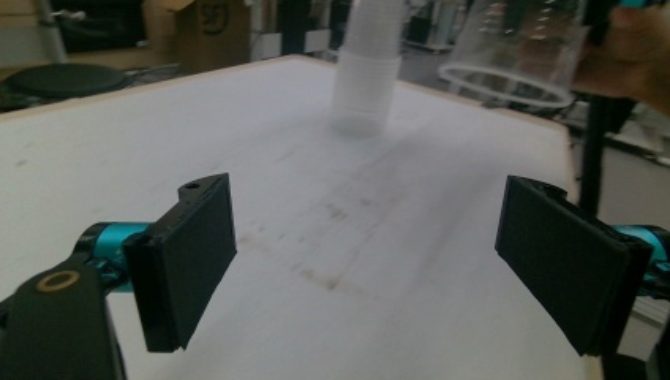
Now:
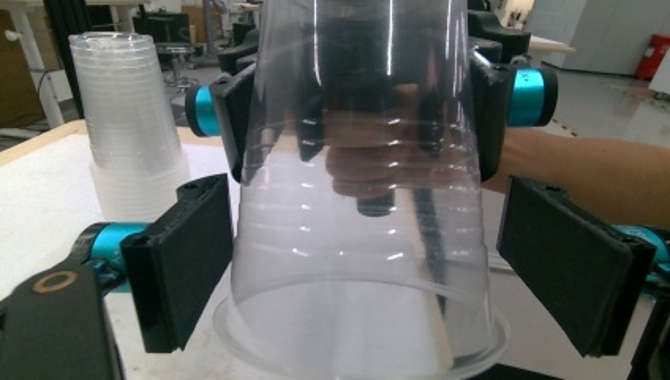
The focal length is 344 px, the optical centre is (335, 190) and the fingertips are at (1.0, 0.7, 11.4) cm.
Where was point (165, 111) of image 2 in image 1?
[396, 28]
